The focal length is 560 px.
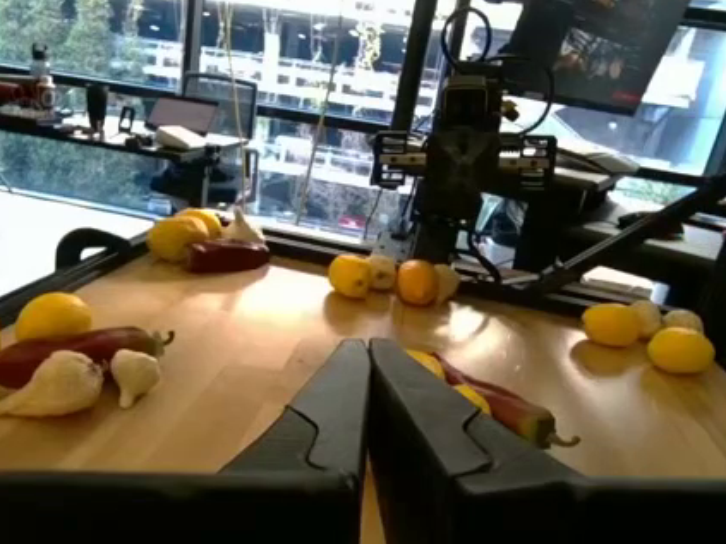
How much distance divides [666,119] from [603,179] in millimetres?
2537

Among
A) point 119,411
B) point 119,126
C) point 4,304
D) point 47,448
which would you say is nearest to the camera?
point 47,448

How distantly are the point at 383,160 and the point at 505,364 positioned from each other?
0.800 feet

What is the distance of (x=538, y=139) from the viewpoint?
582 mm

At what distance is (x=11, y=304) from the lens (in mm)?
471

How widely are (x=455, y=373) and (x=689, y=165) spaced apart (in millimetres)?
3328

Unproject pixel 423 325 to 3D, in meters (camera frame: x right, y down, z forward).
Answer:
(0.066, 0.060, 0.634)

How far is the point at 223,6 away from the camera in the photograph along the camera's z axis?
3155 millimetres

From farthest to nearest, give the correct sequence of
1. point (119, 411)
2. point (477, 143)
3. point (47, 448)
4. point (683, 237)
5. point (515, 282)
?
point (683, 237)
point (515, 282)
point (477, 143)
point (119, 411)
point (47, 448)

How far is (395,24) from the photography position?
3185 mm

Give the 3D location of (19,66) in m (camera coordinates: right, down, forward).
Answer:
(-2.163, -1.299, 3.297)

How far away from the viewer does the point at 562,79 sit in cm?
110.7

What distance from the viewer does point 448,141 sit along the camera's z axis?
559 mm

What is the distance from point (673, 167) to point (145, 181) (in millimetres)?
3136

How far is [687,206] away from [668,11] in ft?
2.560

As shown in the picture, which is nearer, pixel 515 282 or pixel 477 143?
pixel 477 143

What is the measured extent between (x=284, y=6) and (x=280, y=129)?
70.3 centimetres

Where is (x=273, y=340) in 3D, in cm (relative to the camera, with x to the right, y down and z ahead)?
(-8.7, 6.6, 53.0)

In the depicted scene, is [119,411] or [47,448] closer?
[47,448]

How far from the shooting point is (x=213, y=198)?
259.3cm

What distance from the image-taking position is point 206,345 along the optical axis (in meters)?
0.494

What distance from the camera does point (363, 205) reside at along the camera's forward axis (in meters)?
3.463

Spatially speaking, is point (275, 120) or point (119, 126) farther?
point (275, 120)
